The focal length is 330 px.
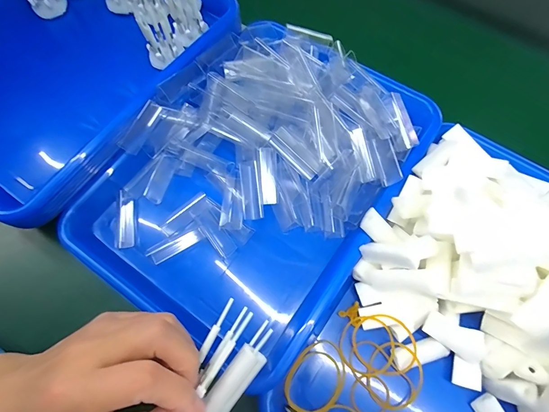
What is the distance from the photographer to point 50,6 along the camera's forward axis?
1.270 ft

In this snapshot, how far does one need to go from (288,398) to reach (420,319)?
0.426ft

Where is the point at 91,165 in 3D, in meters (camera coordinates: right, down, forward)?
(-0.176, -0.039, 0.317)

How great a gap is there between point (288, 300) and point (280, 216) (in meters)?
0.079

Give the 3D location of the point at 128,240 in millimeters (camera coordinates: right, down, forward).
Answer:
(-142, 34, 322)

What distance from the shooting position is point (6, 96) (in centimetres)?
42.8

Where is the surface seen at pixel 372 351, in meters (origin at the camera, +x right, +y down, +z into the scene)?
(0.084, 0.125, 0.286)

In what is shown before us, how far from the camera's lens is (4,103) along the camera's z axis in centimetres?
43.1

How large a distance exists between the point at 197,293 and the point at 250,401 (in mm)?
102

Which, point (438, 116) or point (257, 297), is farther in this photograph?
point (438, 116)

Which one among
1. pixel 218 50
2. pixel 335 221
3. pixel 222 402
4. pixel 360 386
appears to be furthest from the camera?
pixel 218 50

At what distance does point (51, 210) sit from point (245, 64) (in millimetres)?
232

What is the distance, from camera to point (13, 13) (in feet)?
1.250

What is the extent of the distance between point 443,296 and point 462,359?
57mm

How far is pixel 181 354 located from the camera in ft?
0.651

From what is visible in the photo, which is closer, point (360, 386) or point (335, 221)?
point (360, 386)

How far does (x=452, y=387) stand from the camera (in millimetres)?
274

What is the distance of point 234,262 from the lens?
1.035 ft

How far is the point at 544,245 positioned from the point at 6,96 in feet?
1.938

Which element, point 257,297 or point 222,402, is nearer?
point 222,402

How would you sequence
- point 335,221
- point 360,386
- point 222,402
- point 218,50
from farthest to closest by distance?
point 218,50, point 335,221, point 360,386, point 222,402

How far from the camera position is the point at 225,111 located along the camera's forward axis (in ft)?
1.103

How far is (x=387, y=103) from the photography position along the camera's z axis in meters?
0.331
